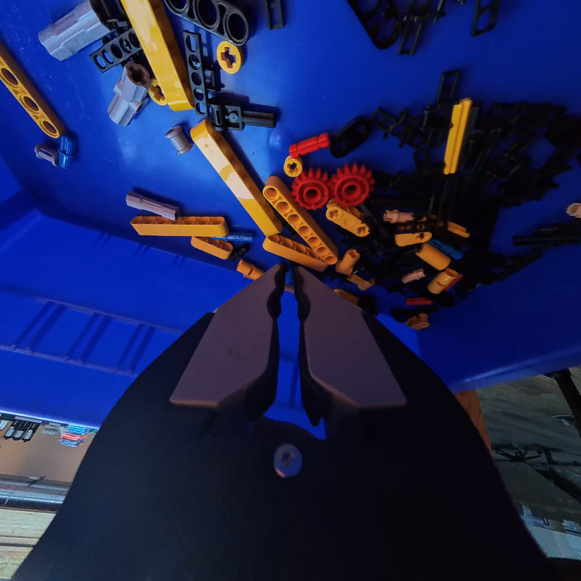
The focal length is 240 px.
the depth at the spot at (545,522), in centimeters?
359.2 cm
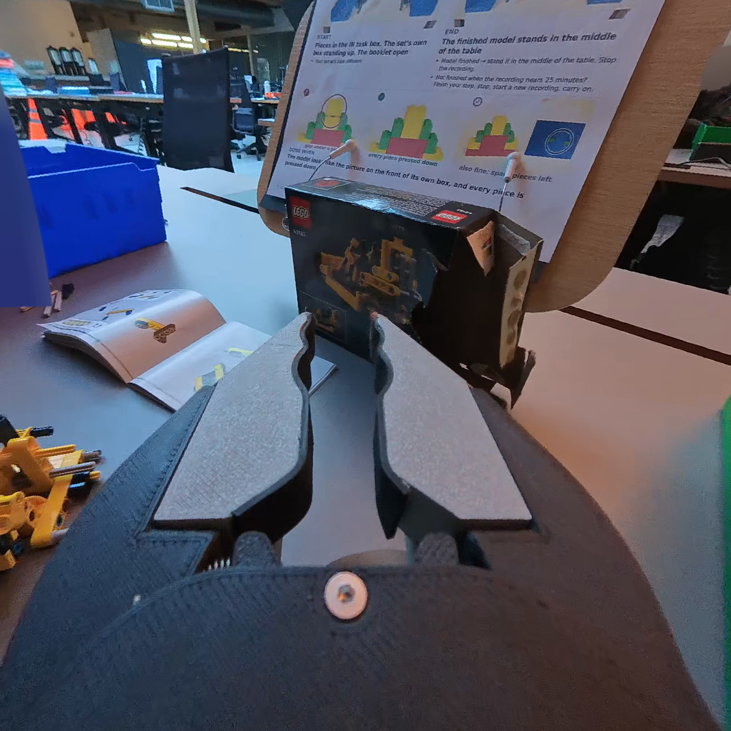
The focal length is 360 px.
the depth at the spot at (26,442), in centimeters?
16.3 cm
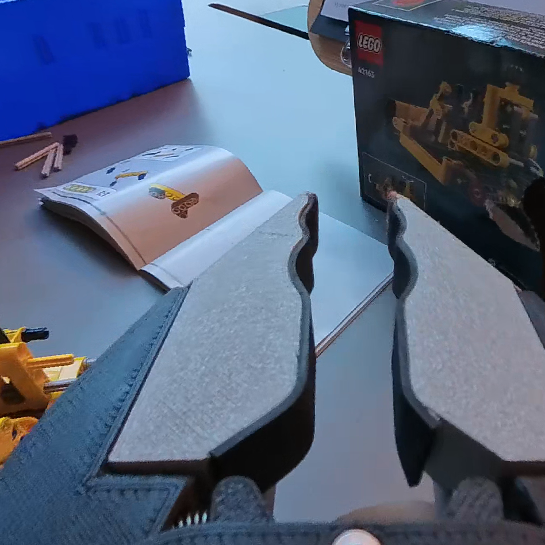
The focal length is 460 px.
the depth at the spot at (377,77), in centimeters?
23.6 cm
